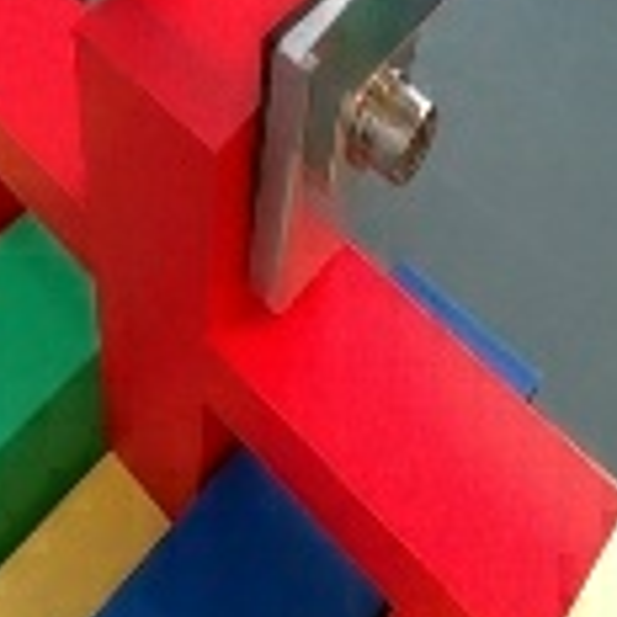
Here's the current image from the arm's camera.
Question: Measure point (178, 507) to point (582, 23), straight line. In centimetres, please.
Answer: ~28.2 centimetres.

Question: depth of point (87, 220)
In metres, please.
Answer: ~0.151 metres.

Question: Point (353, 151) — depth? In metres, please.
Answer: ~0.122 metres.

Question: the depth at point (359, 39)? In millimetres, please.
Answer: ~114 millimetres.

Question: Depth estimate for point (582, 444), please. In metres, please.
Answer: ~0.282 metres.

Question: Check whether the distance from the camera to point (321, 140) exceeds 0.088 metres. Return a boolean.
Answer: True

